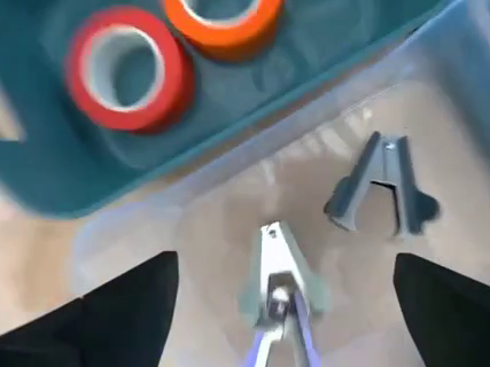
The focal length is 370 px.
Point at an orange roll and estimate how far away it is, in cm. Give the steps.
Position in the image: (230, 39)
Opposite edges: (178, 30), (275, 30)
Apparent span = 275 - 178 = 97 px
Physical span ~ 5.0 cm
Distance = focal length * physical span / apparent span = 370 * 5.0 / 97 = 19.1 cm
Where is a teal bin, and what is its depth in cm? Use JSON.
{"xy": [75, 164], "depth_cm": 18.9}
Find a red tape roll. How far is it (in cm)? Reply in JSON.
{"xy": [123, 29], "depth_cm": 19.1}
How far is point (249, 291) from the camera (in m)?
0.220
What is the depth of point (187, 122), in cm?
21.5
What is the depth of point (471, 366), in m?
0.075
